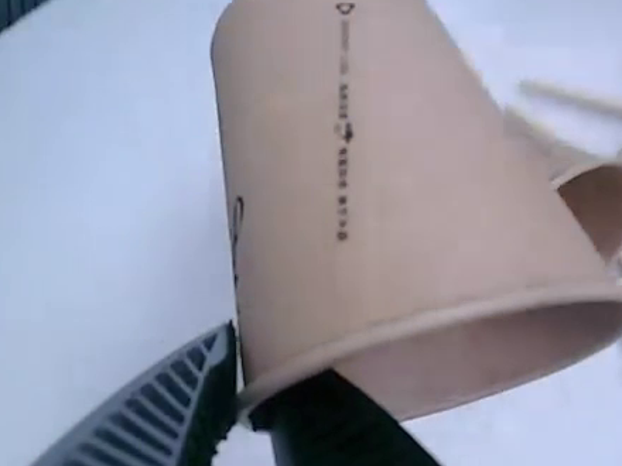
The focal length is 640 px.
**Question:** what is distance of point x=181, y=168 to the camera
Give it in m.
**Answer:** approximately 0.392 meters

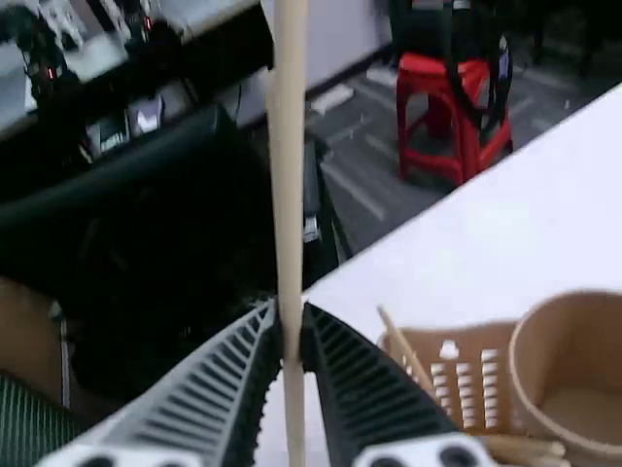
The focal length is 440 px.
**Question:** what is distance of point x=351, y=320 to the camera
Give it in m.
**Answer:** approximately 0.453 meters

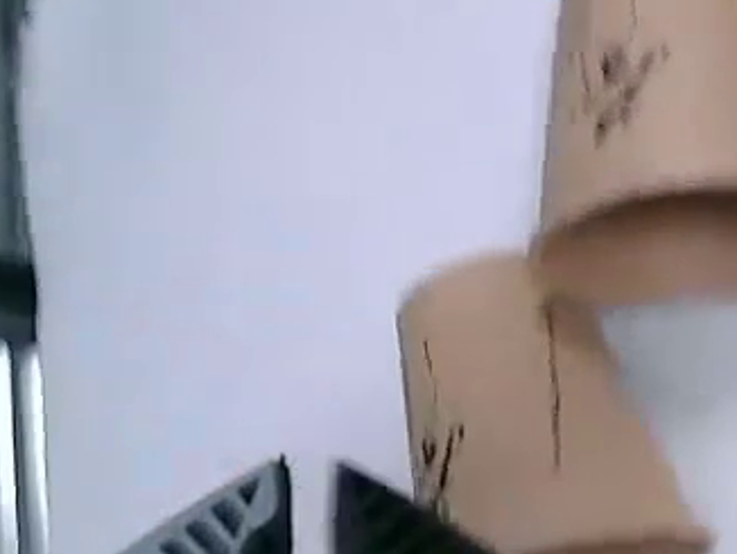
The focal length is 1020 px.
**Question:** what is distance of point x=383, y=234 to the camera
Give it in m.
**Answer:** approximately 0.359 meters

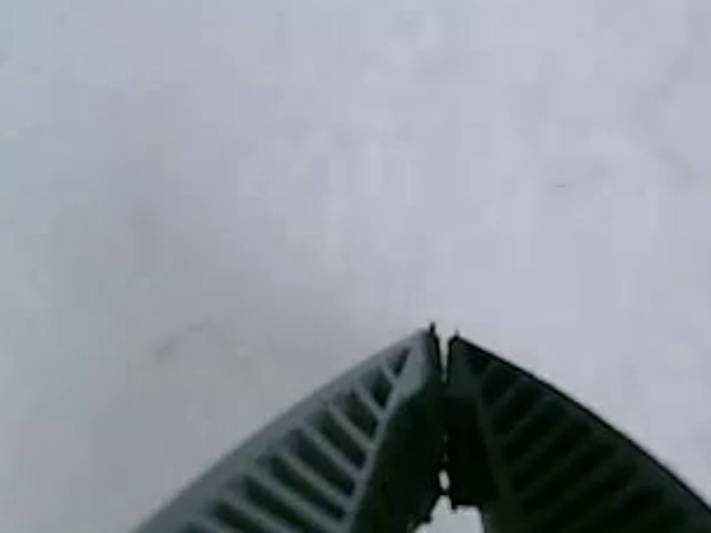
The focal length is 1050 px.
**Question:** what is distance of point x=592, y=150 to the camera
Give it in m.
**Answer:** approximately 0.201 meters

